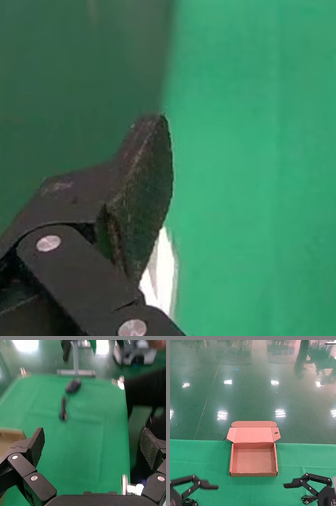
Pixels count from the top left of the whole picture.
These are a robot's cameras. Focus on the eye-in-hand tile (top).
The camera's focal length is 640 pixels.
The additional distance from the camera to the point at (84, 9), beyond the point at (306, 138), is 14.7 cm.
The additional distance from the camera to the point at (38, 38), beyond the point at (184, 168), is 12.5 cm.
From the viewpoint of this photo, the point at (74, 27) is 68.1 cm away.
From the viewpoint of this photo, the point at (158, 102) is 60.6 cm away.
The estimated distance from the point at (306, 138) to the point at (235, 177) is 7.0 cm.
The image puts the point at (235, 177) at a depth of 54.0 cm.
